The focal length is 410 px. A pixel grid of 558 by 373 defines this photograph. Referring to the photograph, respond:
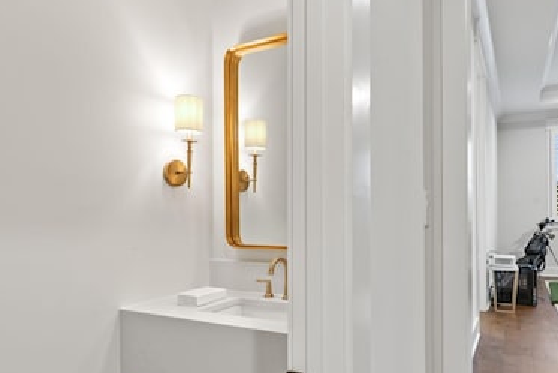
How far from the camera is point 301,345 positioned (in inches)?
27.7

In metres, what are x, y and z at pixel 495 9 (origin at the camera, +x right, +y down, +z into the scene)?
(1.66, -1.33, 3.06)

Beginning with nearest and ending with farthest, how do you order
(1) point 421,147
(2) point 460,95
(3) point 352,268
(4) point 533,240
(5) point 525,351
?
(3) point 352,268 < (1) point 421,147 < (2) point 460,95 < (5) point 525,351 < (4) point 533,240

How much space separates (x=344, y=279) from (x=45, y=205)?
1.21 metres

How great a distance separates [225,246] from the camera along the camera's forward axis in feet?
6.98

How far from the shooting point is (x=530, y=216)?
19.2 ft

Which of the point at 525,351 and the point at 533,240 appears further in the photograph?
the point at 533,240

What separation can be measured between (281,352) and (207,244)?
99cm

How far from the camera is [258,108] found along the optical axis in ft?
6.85

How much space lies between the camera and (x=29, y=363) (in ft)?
4.50

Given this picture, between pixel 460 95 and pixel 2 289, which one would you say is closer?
pixel 2 289

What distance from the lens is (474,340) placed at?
2.77 metres

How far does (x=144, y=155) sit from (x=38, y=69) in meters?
0.48

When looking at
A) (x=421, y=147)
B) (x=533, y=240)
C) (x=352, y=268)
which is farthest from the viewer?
(x=533, y=240)

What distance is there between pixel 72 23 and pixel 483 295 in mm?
3945

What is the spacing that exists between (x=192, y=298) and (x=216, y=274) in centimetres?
45

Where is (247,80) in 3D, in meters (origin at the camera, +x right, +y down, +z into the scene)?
(-0.14, -0.52, 2.13)

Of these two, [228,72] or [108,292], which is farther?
[228,72]

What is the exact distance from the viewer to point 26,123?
1463 millimetres

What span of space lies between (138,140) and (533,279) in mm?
4191

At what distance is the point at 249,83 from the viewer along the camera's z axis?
6.97ft

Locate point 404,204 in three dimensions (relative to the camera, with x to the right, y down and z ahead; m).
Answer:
(0.34, 0.05, 1.06)

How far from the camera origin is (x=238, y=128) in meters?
2.13
